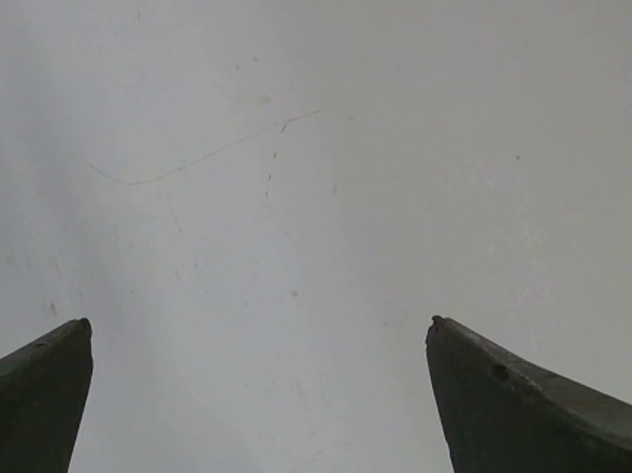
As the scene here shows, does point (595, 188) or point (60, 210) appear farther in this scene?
point (595, 188)

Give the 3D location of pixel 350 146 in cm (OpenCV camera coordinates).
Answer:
(2.3, -6.2, 40.4)

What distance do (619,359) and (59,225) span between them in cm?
40.7

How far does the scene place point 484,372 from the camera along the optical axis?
0.368ft

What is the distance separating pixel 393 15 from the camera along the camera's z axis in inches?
15.93

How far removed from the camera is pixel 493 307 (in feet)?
1.353

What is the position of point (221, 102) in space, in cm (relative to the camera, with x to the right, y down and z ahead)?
(-6.6, -9.3, 39.7)

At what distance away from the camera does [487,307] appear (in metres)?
0.412

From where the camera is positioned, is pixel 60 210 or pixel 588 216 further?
pixel 588 216

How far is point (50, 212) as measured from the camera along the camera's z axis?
389 millimetres

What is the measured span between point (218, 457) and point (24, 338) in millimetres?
163

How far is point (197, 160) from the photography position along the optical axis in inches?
15.59

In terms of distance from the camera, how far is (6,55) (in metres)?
0.386

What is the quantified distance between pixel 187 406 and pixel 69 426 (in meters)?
0.286

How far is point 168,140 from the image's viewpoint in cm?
39.4

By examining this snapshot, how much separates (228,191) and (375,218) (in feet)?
0.340

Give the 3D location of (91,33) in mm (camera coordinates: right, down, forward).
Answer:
(-155, -141, 390)

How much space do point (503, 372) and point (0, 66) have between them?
40.4 centimetres

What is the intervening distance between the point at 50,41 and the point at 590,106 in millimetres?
376

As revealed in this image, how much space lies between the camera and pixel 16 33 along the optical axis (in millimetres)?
386
